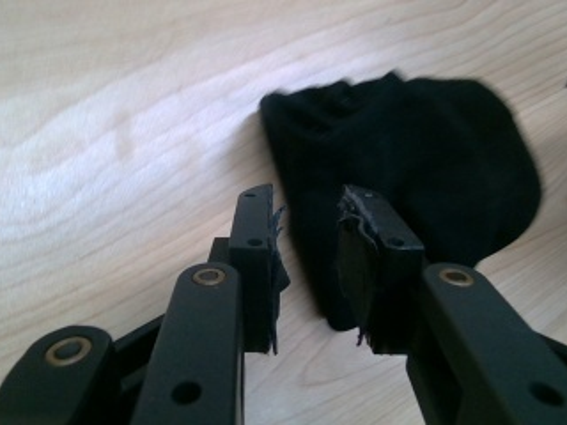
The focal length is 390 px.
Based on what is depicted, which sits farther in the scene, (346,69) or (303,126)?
(346,69)

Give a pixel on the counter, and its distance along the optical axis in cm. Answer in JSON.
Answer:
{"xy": [69, 160], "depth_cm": 12.3}

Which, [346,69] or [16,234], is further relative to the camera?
[346,69]

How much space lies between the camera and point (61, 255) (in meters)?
0.118

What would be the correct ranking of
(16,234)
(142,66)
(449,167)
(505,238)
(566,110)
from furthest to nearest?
(566,110)
(505,238)
(449,167)
(142,66)
(16,234)

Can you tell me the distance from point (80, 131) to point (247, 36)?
0.242 ft

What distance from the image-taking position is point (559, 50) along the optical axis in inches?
8.89

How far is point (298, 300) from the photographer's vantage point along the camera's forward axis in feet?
0.478

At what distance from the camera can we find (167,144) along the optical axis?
135 mm

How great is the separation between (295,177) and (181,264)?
0.049 meters

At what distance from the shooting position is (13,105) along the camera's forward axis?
119 mm

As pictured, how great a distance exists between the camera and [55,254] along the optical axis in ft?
0.387

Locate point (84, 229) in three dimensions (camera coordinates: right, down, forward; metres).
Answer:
(-0.065, 0.005, 0.122)

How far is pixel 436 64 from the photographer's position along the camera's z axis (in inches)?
7.43

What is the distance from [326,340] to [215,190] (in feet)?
0.235

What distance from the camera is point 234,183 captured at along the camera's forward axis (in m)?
0.143

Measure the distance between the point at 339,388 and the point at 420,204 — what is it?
7.7cm

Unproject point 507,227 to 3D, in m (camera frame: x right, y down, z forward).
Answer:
(0.101, 0.007, 0.177)
